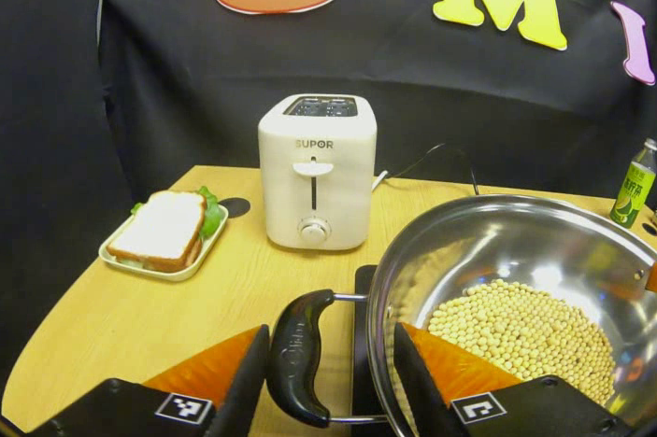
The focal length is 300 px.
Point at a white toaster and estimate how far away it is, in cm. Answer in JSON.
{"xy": [318, 130], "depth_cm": 26.0}
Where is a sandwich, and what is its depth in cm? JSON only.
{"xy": [156, 245], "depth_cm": 26.2}
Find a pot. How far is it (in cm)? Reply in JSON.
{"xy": [513, 237], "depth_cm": 23.0}
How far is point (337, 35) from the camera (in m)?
0.462
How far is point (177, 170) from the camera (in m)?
0.580
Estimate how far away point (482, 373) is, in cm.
8.8
